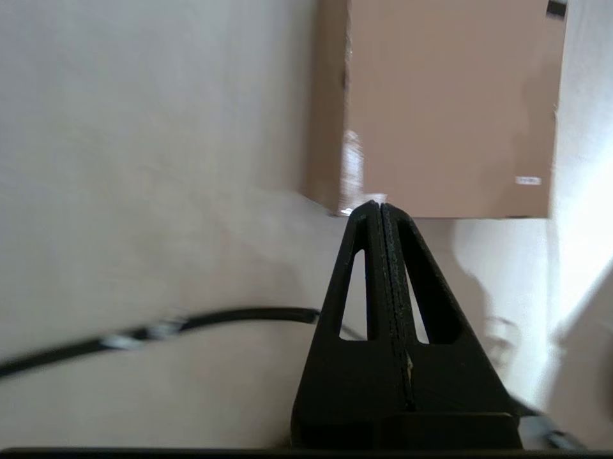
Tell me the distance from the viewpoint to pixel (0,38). 19.2 inches
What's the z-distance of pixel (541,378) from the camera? 34.5 inches
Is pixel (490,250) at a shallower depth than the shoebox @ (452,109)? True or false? false
